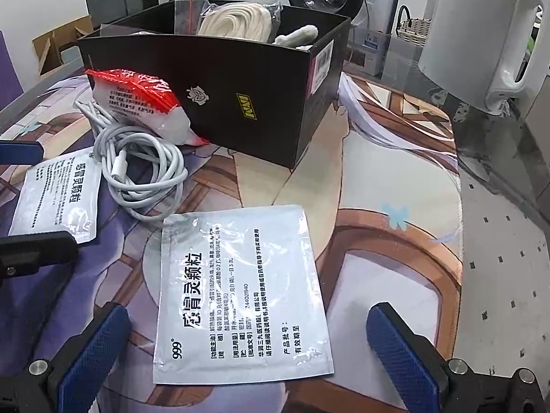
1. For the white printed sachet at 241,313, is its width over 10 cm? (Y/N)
N
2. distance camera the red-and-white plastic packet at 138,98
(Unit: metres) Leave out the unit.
0.128
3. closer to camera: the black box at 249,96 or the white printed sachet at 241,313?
white printed sachet
